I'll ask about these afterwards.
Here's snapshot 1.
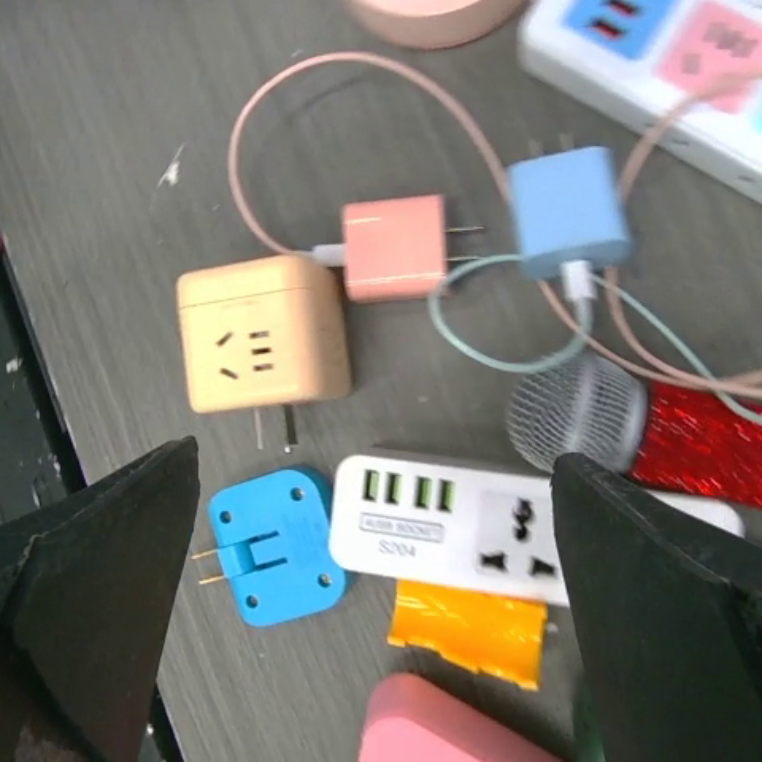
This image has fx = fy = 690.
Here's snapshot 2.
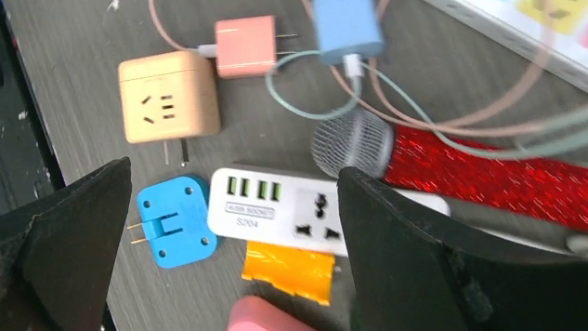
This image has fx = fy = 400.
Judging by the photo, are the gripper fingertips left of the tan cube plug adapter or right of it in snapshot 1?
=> right
